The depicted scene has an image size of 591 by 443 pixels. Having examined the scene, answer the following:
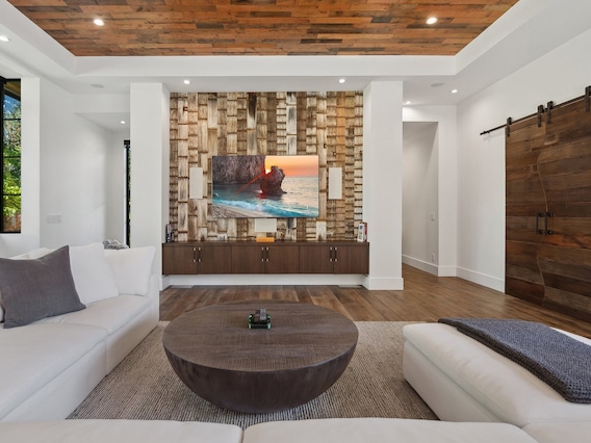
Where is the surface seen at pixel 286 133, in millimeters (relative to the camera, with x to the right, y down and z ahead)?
(-146, -1364, 5044)

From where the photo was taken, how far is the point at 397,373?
2.17 metres

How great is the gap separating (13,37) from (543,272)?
6.49 metres

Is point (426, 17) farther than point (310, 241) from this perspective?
No

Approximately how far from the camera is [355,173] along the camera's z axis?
5089mm

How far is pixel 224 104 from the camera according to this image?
5.00 m

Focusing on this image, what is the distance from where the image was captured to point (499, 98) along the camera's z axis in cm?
468

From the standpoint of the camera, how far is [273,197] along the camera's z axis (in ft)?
16.3

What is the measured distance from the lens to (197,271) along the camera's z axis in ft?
15.1

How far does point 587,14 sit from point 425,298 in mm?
3282

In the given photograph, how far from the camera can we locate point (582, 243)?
3466 mm

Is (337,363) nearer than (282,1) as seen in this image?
Yes

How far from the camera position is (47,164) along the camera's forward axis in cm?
444

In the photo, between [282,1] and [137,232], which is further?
[137,232]

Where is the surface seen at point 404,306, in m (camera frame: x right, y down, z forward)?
(1.27, 0.99, 3.86)

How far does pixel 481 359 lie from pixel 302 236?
3669mm

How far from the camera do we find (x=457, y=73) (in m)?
4.42

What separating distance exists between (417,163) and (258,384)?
605cm

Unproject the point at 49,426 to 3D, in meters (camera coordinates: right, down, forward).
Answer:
(-0.75, 0.63, 0.96)

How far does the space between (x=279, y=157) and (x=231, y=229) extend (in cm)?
134

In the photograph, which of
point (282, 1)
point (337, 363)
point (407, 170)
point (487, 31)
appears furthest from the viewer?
point (407, 170)

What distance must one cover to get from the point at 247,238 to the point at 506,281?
3.70m

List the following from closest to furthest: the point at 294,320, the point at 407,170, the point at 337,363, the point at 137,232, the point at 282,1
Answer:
the point at 337,363 < the point at 294,320 < the point at 282,1 < the point at 137,232 < the point at 407,170
